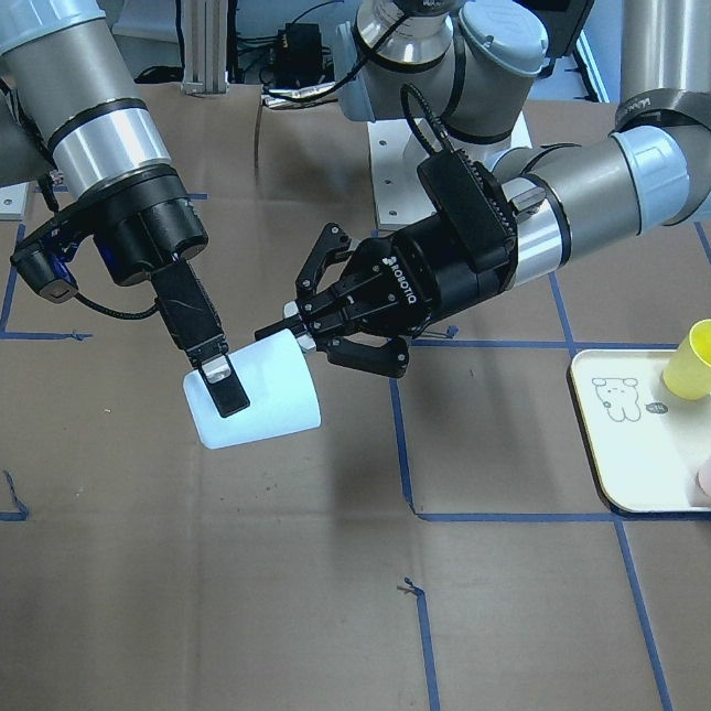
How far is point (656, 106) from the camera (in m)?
0.65
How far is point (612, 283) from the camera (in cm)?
104.7
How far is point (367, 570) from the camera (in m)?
0.83
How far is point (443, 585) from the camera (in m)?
0.83
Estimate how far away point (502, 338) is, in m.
0.99
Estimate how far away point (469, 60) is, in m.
0.93
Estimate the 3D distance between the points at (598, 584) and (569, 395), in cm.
23.9
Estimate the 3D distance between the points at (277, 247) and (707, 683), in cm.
71.4
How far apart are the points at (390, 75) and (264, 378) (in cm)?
55.0
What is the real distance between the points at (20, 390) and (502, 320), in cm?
62.0
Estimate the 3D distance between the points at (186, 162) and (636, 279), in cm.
65.2
